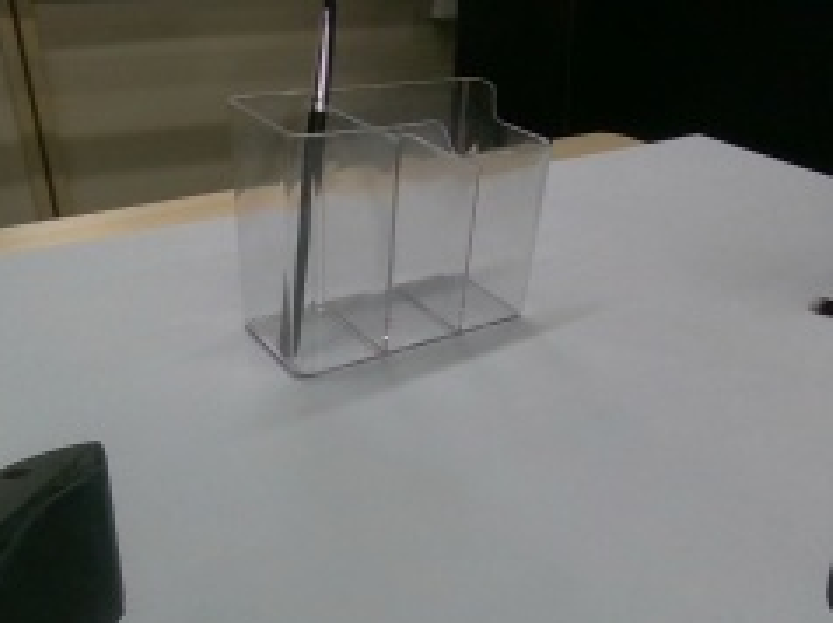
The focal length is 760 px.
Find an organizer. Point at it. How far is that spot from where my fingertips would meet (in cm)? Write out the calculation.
Where the fingertips would meet: at (464, 470), depth ≈ 11.4 cm
Organizer: at (390, 201), depth ≈ 29.3 cm
Ahead = object depth − fingertip depth = 29.3 − 11.4 = 17.9 cm
Right of the fingertips ≈ -1.3 cm
Down from the fingertips ≈ -9.2 cm
Straight-line distance = √(ahead² + right² + down²) = √(17.9² + (-1.3)² + (-9.2)²) = 20.2 cm
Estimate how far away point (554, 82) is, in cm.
150.5
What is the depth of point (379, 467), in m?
0.275
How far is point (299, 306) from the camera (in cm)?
29.9
